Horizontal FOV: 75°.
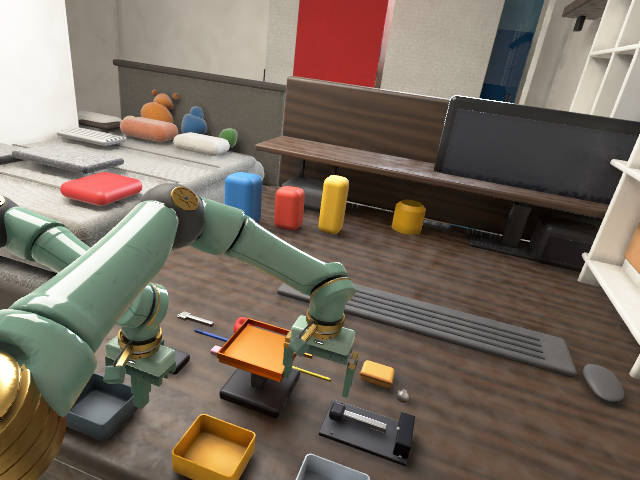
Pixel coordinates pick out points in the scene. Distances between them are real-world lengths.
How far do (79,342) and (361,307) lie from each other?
951 mm

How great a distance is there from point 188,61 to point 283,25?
1.475 metres

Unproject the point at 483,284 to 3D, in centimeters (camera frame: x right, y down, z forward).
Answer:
(61.1, 16.6, 155.6)

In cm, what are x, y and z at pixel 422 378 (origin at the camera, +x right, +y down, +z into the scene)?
(25.7, 34.7, 104.2)

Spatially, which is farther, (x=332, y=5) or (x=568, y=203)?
(x=332, y=5)

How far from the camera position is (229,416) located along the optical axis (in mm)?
864

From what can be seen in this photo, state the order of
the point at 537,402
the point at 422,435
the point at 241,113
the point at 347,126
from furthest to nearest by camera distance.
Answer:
the point at 241,113, the point at 347,126, the point at 537,402, the point at 422,435

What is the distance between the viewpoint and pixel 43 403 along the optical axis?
1.134 feet

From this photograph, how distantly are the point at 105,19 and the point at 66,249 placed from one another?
5.714m

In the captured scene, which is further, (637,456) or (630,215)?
(630,215)

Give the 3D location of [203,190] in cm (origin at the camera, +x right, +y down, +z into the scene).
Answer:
(-86.2, -36.6, 307.9)

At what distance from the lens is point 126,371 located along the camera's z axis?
719mm

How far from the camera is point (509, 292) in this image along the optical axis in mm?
1522

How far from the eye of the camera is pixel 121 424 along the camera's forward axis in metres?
0.808

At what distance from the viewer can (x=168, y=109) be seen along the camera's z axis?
4106 mm

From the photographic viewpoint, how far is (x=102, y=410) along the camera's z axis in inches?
32.91

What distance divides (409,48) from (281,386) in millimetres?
4056

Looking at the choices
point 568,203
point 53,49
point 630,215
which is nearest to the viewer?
point 630,215

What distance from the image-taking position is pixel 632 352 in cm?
126.2

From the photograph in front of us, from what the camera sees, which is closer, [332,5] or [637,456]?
[637,456]

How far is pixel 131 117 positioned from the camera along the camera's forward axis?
13.333ft

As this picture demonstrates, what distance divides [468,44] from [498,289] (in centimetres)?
329.8

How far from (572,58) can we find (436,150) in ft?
8.215
